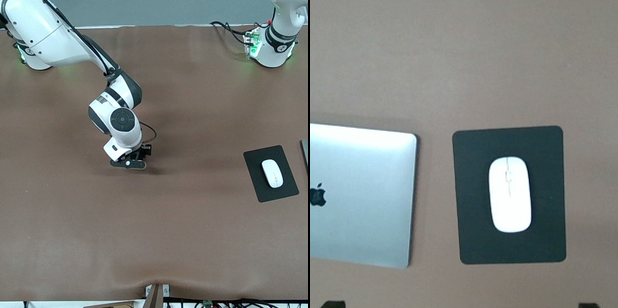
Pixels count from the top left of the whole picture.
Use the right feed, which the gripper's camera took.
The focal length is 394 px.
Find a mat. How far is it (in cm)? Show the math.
Location: (474, 230)
Opposite edges: (506, 128), (513, 262)
Size in pixels = √((513 - 506)² + (262 - 128)²) = 134 px
Real size ≈ 20.7 cm
Depth = focal length × real size / size in pixels = 394 × 20.7 / 134 = 60.9 cm
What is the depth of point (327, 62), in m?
0.59
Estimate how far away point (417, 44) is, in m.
0.58
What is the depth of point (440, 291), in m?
0.63
